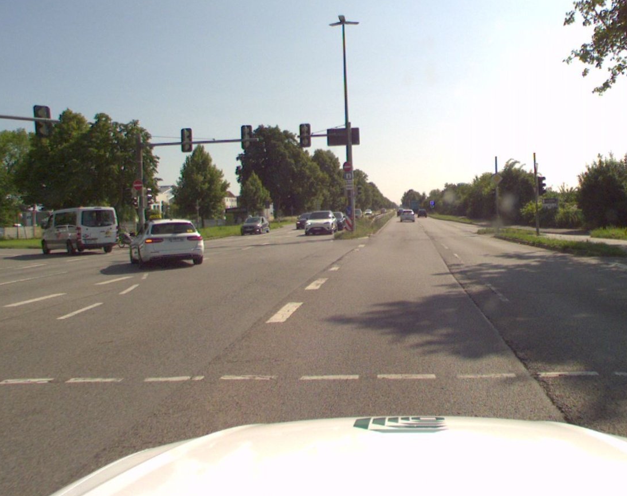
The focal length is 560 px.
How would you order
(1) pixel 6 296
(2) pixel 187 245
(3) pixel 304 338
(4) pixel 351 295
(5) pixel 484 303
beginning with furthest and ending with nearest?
(2) pixel 187 245 → (1) pixel 6 296 → (4) pixel 351 295 → (5) pixel 484 303 → (3) pixel 304 338

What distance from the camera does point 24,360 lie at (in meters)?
6.47

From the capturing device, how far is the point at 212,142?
108ft

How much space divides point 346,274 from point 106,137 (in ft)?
186

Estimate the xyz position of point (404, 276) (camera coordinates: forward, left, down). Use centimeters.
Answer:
(1212, -204, 60)

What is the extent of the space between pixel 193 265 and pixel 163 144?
17370 mm

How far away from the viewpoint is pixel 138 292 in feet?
38.5

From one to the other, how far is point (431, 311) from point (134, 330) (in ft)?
13.2

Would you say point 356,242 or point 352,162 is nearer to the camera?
point 356,242

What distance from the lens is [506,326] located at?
6702mm

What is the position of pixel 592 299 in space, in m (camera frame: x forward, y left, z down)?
(8.24, -4.38, 0.79)

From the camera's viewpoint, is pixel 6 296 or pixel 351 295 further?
pixel 6 296

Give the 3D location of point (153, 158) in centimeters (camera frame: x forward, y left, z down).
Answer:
(6488, 1741, -1003)

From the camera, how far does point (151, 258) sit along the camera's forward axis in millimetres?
16698

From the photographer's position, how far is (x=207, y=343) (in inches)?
267

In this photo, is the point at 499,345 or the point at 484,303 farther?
the point at 484,303

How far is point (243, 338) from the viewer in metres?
6.94

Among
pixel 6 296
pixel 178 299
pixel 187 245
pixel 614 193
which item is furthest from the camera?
pixel 614 193

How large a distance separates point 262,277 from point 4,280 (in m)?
8.52

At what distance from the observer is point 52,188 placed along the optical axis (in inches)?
2545

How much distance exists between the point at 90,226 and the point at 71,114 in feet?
153

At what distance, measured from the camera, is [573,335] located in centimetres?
609

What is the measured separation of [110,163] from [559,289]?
59.4 m
